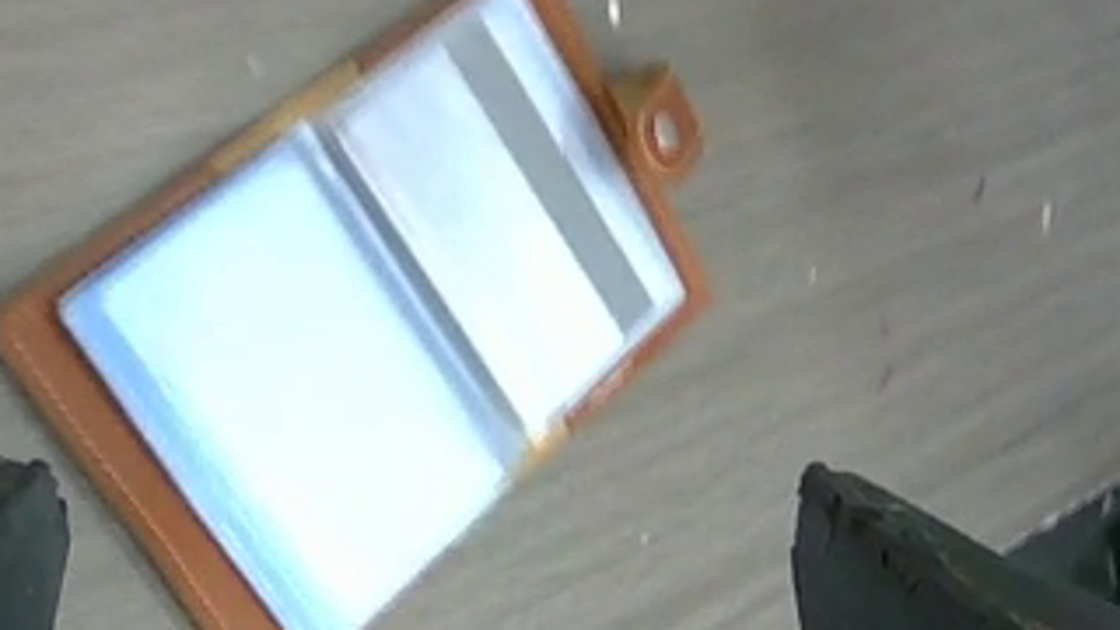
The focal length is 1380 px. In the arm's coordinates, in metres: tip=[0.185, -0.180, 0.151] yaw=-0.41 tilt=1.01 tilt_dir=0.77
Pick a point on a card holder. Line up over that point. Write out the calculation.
Card holder: pixel (299, 362)
Where the gripper would land: (60, 435)
Offset right in the image ≈ 0.050 m
Offset up in the image ≈ 0.014 m
Image right, in the arm's axes = (cos(yaw), sin(yaw)) = (cos(-0.41), sin(-0.41)) = (0.917, -0.399)
Image up, in the arm's axes = (-sin(yaw), cos(yaw)) = (0.399, 0.917)
Move = offset right · image right + offset up · image up = 0.050 · (0.917, -0.399) + 0.014 · (0.399, 0.917) = (0.051, -0.007) m
New position = tip + move = (0.185, -0.180) + (0.051, -0.007) = (0.236, -0.187) m
Length of the move = √(0.051² + (-0.007)²) = 0.051 m
Lined up before moving (within 0.02 m)? 0.051 ≥ 0.02, so no
